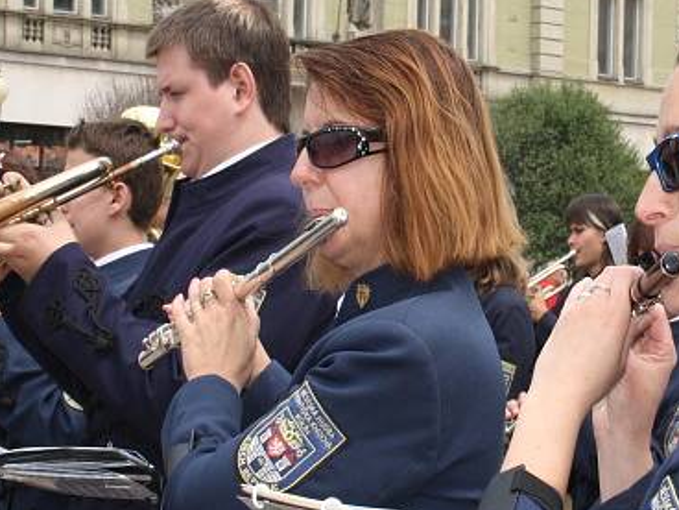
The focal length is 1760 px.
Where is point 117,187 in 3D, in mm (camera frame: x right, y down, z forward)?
(-676, -206, 5401)

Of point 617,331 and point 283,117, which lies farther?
point 283,117

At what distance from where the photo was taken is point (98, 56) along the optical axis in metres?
31.4

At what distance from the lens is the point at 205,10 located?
4.61m

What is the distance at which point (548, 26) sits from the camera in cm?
3730

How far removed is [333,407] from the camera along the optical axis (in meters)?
3.04

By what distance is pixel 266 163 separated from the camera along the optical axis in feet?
14.7

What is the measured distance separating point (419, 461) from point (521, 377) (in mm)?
5594

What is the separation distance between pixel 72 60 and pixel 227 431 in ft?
93.0

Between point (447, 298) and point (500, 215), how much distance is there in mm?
278

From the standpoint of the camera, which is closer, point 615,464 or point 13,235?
point 615,464

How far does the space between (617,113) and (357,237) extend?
119 ft

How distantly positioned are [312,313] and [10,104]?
26573mm

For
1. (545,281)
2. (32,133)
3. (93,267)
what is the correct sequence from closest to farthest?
(93,267), (545,281), (32,133)

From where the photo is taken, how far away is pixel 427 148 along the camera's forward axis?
343 cm

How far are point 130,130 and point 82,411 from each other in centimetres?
91

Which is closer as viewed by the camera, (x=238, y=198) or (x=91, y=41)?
(x=238, y=198)

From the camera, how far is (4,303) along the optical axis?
4282mm

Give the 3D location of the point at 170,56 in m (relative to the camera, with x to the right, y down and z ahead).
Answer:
(-0.44, -0.51, 4.57)

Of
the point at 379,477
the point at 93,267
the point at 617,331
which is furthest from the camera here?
the point at 93,267

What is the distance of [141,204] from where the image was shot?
5.47 metres

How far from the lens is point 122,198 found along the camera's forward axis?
5406 mm

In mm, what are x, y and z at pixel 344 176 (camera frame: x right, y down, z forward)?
(9, -153, 3443)
